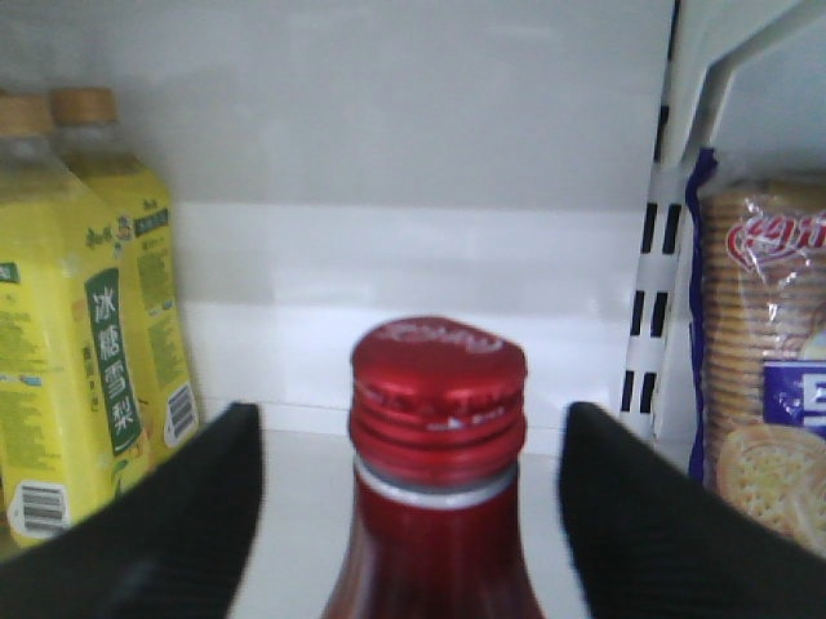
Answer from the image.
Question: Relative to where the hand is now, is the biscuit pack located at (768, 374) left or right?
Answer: right

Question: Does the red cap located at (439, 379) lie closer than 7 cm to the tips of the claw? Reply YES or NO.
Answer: YES.

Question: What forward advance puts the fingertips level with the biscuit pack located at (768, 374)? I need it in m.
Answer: 0.128

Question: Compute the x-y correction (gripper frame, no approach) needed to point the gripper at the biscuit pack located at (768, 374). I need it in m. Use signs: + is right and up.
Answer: (0.146, -0.054)

